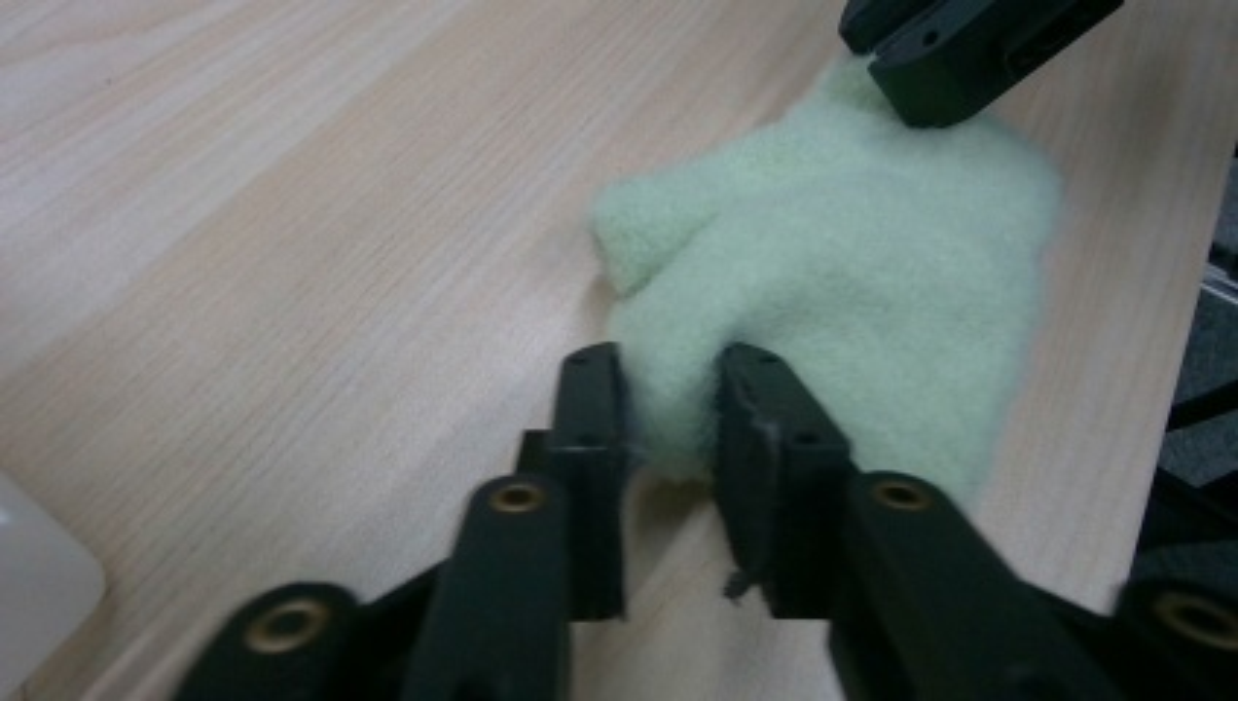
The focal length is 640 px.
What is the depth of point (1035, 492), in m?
0.121
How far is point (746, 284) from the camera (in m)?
0.095
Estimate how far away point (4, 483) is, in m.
0.103
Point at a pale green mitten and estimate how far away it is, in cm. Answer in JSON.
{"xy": [836, 243], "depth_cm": 9.7}
